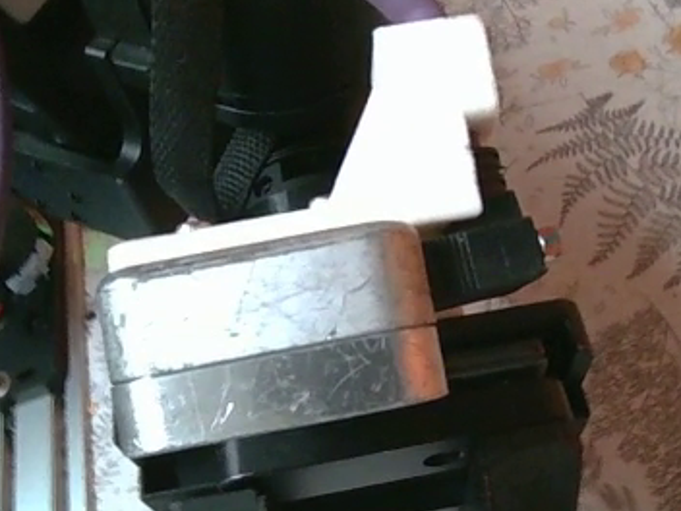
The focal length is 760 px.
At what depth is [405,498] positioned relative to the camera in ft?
0.535

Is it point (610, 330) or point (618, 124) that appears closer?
point (610, 330)

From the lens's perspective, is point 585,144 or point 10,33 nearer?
point 10,33

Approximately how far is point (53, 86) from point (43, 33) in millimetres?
13

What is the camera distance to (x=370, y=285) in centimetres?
9.2

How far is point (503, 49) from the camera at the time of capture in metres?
0.477

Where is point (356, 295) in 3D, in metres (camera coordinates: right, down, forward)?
(0.002, 0.005, 0.092)

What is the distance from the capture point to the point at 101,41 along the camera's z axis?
19.1 centimetres

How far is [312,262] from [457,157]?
0.086 feet

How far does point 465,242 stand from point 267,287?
0.028 meters

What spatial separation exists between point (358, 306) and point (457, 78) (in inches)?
1.44

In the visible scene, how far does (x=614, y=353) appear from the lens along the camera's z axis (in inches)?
13.28

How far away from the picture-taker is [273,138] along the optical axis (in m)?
0.189

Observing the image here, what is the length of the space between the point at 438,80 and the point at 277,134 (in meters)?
0.086

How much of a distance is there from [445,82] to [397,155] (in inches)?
0.48

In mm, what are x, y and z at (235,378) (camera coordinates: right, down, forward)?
(-13, 15, 91)

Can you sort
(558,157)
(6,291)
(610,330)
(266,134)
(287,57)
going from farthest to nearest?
(6,291)
(558,157)
(610,330)
(266,134)
(287,57)

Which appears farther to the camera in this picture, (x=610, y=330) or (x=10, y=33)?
(x=610, y=330)

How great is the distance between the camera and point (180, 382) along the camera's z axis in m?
0.092

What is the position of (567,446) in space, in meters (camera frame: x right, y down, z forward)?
(0.044, 0.037, 0.140)

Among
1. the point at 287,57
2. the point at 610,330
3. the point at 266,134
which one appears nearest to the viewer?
the point at 287,57

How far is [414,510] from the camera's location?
164mm

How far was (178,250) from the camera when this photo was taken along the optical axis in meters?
0.101
